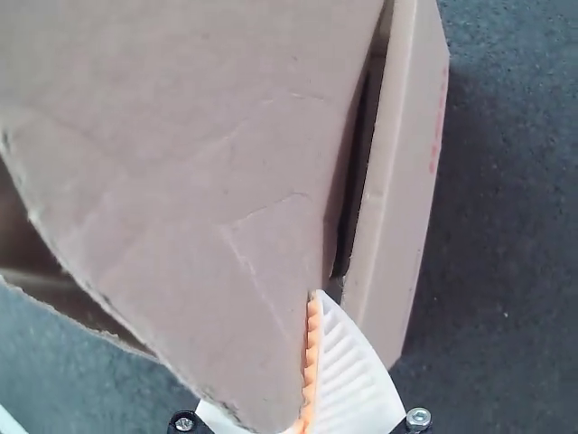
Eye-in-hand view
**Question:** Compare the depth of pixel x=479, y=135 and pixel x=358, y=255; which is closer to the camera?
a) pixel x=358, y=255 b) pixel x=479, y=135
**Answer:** a

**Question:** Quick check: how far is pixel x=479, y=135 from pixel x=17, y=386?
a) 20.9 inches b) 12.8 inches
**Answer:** b

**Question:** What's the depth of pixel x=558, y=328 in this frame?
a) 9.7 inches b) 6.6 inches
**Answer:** b

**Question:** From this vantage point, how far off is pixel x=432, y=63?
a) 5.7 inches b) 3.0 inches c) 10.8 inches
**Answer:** a

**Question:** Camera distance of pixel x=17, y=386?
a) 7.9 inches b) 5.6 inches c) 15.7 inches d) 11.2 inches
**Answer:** d

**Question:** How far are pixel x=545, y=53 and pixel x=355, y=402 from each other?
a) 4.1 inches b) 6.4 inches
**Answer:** b

